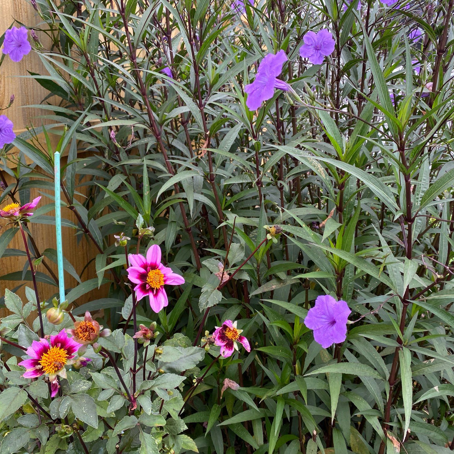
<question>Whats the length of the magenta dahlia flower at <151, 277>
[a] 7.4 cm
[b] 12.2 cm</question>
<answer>a</answer>
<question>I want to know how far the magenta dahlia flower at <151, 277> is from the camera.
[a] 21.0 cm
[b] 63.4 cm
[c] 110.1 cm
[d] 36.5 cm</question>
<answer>b</answer>
